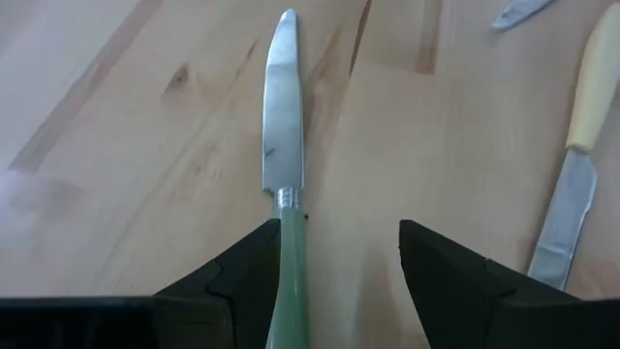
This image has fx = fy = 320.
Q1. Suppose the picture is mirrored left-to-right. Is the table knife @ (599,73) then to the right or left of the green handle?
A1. left

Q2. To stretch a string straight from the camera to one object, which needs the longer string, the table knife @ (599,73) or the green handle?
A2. the table knife

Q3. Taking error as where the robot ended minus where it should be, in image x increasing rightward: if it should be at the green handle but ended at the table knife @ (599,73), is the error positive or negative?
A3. positive

